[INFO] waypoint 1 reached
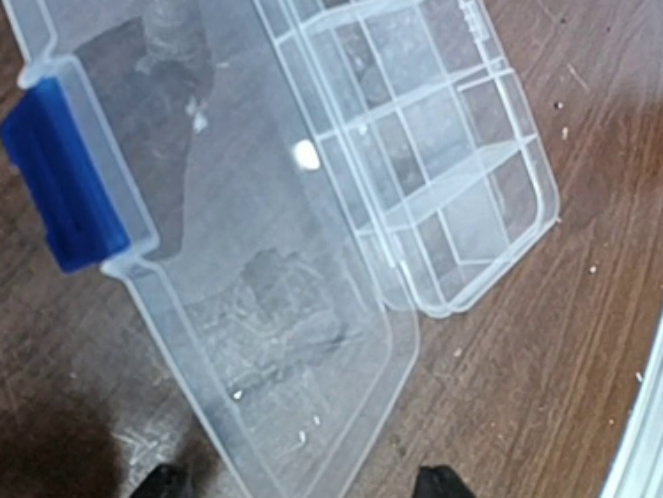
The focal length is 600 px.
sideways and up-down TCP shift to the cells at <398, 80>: Right: 2.5 cm and up: 4.9 cm
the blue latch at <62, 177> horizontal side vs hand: Left
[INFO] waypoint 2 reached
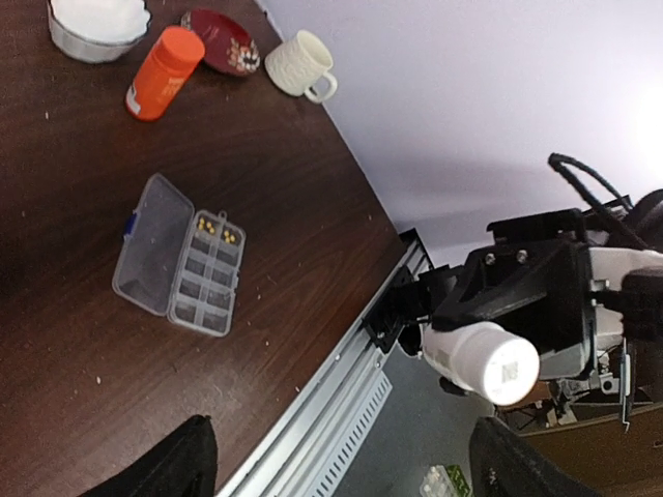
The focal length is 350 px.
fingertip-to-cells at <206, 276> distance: 28.2 cm
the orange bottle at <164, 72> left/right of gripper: Left
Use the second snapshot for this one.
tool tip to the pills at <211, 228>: 31.5 cm
